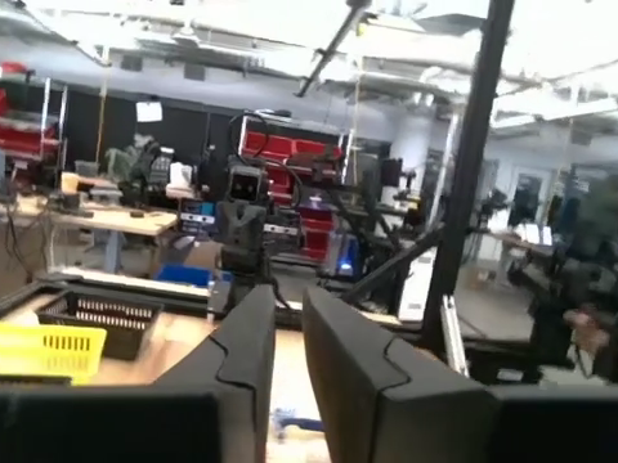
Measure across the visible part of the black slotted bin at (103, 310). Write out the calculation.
Physical size ~ 15.9 cm
Edges: (41, 310), (150, 334)
Apparent size = sqrt((150 - 41)**2 + (334 - 310)**2) = 112 px
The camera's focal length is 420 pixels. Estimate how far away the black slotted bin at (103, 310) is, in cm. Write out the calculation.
Distance from the camera = focal length * physical size / apparent size = 420 * 15.9 / 112 = 59.6 cm
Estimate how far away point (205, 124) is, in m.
3.890
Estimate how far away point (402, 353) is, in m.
0.068
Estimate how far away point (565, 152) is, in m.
3.686
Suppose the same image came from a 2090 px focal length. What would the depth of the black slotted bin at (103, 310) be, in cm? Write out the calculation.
Distance from the camera = focal length * physical size / apparent size = 2090 * 15.9 / 112 = 296.7 cm
